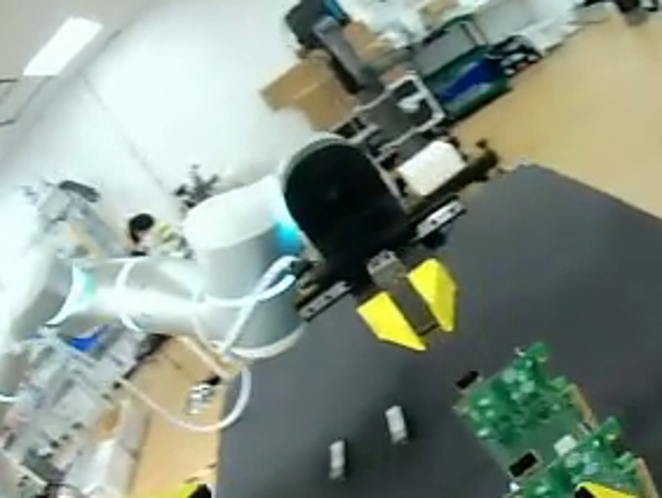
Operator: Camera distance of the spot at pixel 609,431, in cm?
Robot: About 18.5cm
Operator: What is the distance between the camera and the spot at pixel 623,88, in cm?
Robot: About 243.3cm
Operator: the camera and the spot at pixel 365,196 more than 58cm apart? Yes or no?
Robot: No
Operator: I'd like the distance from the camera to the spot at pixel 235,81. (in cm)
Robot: About 357.0cm
